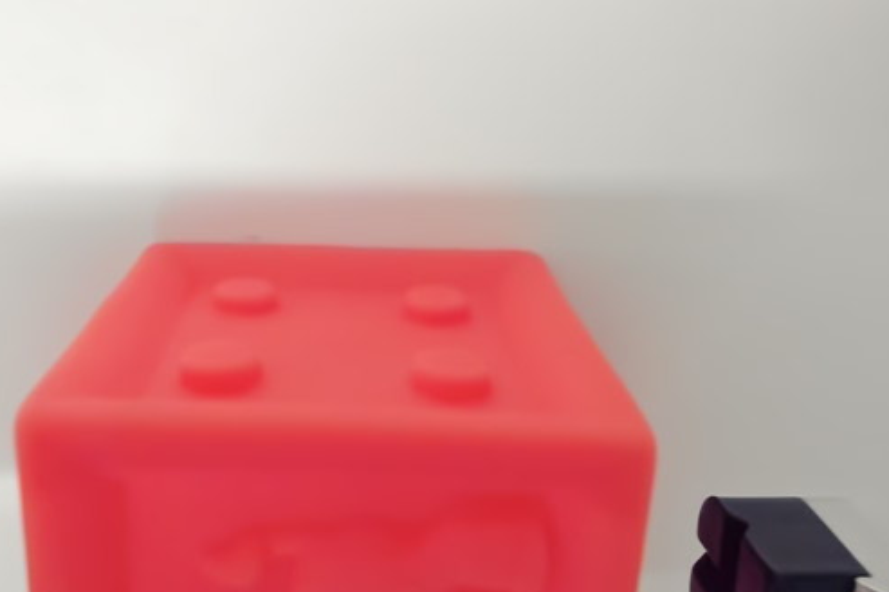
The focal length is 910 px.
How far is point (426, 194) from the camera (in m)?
0.125
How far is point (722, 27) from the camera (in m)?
0.119
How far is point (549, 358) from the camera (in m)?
0.094
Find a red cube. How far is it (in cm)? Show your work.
Location: (329, 475)
Edge pixels: (22, 475), (651, 475)
Size in the image = 651 - 22 = 629 px
Physical size ≈ 5.4 cm
Distance from the camera = focal length * physical size / size in the image = 910 * 5.4 / 629 = 7.8 cm
